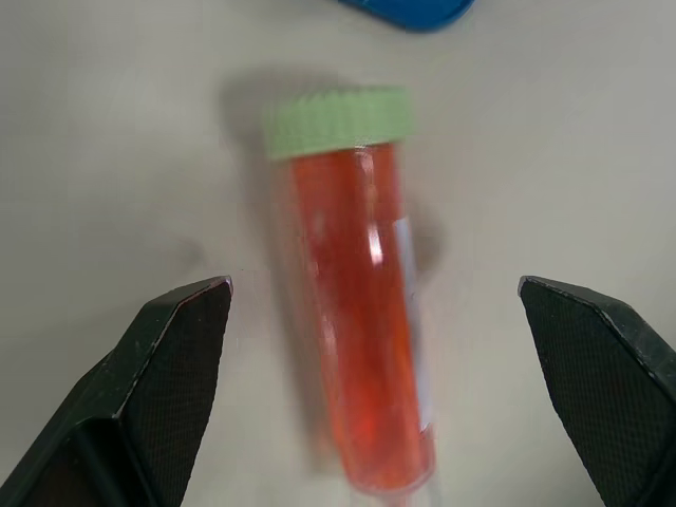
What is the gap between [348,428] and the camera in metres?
0.119

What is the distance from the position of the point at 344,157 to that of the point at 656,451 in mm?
80

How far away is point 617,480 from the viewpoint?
0.220 ft

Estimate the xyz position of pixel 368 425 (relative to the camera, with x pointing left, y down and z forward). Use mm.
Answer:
(-9, 48, 117)

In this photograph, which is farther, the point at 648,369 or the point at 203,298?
the point at 203,298

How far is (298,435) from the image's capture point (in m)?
0.135

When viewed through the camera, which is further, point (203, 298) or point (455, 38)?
point (455, 38)

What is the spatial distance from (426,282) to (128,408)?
0.092 metres

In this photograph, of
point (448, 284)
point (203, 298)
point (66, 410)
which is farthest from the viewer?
point (448, 284)

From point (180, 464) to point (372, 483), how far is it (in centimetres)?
7.1

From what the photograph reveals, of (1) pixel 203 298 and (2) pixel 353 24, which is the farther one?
(2) pixel 353 24

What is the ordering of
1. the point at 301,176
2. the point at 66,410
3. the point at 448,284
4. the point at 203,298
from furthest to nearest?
the point at 448,284
the point at 301,176
the point at 203,298
the point at 66,410

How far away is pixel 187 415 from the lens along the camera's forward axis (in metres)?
0.072

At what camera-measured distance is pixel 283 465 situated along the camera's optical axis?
13.5 cm

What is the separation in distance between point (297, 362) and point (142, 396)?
0.243ft

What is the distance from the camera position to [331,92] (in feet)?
0.380

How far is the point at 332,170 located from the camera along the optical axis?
0.331 feet

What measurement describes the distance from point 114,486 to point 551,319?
0.084 m

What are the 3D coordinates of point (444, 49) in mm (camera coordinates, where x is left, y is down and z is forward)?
(-30, -59, 117)

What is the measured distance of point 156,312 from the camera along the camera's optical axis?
2.84 inches

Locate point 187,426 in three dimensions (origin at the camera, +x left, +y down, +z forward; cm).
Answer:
(2.6, 3.0, 7.2)

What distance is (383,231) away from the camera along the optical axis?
4.17 inches

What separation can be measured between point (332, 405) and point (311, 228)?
5.3cm
